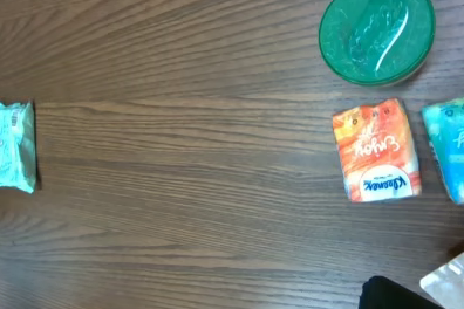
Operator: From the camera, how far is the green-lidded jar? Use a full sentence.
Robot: Along the camera's viewing axis, the green-lidded jar is 9.2 inches out.
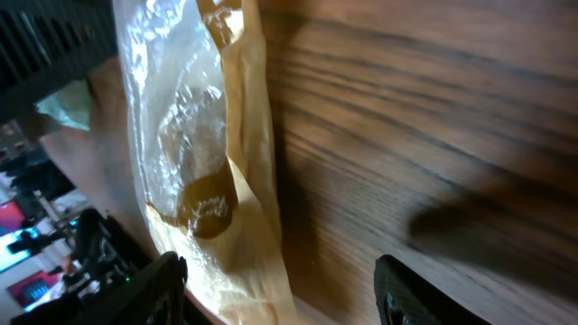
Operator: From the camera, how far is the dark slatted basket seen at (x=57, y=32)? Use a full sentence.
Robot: Along the camera's viewing axis, the dark slatted basket is 4.8 inches out.
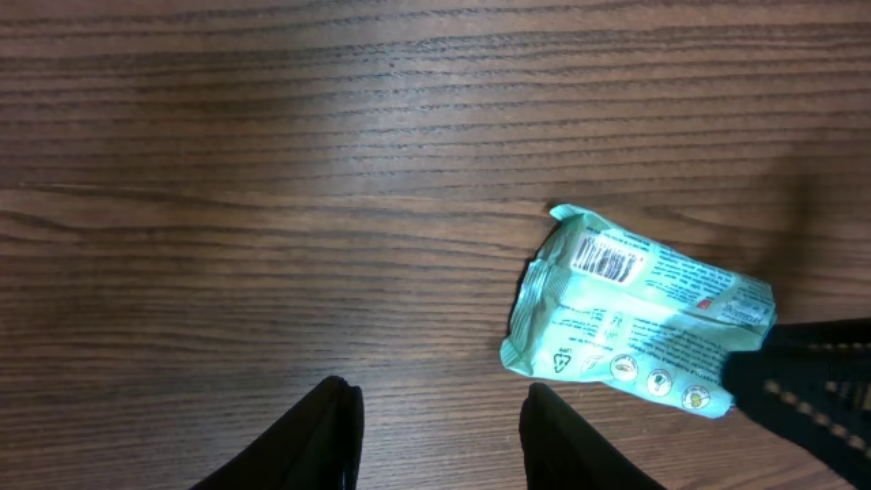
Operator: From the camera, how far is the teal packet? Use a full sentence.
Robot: Along the camera's viewing axis, the teal packet is 7.7 inches out.
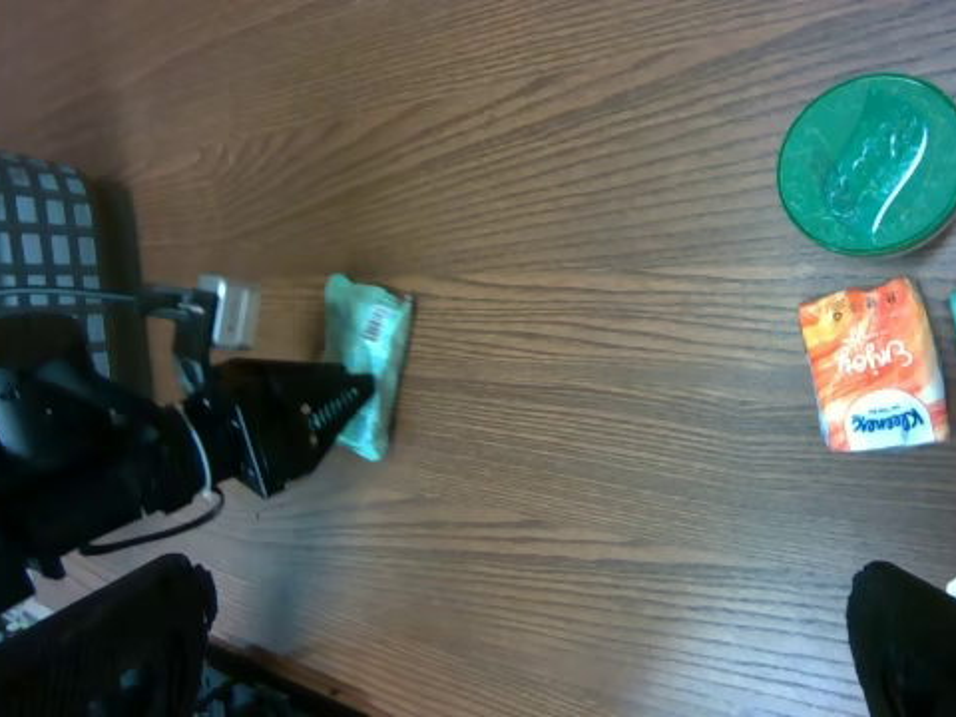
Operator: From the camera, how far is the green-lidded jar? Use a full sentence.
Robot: Along the camera's viewing axis, the green-lidded jar is 9.2 inches out.
